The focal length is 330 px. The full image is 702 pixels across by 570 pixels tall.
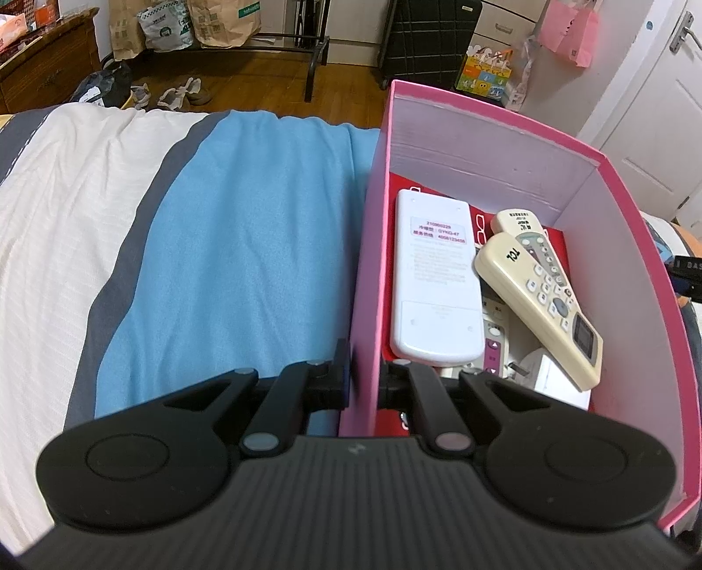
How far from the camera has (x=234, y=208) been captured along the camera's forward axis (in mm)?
257

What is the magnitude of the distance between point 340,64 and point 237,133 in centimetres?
134.5

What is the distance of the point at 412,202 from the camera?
0.23 m

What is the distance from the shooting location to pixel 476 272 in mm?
201

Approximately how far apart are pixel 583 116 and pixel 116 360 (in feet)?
4.91

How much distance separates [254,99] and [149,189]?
3.410ft

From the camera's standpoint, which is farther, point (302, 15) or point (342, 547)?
point (302, 15)

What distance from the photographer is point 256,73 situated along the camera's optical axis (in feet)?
3.97

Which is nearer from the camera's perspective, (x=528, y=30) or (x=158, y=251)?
(x=158, y=251)

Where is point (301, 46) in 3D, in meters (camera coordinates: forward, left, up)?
(1.306, 0.252, 1.077)

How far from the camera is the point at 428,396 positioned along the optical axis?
3.01 inches

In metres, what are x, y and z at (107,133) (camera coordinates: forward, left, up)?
(0.290, 0.300, 0.165)

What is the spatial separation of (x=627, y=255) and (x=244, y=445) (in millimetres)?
275

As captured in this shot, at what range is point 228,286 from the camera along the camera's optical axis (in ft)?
0.72

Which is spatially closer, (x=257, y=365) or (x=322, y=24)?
(x=257, y=365)

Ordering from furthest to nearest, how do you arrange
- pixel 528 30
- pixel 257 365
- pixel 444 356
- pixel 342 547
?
pixel 528 30 → pixel 257 365 → pixel 444 356 → pixel 342 547

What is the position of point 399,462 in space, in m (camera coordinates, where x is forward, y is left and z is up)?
(0.053, -0.009, -0.036)

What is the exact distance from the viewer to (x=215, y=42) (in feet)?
3.13

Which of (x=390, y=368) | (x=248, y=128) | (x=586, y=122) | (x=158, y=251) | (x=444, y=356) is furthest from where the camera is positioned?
(x=586, y=122)

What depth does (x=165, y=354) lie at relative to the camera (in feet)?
0.61

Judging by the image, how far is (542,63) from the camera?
1.16m

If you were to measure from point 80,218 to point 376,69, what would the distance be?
4.712 ft

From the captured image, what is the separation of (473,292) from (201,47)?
136.0 centimetres
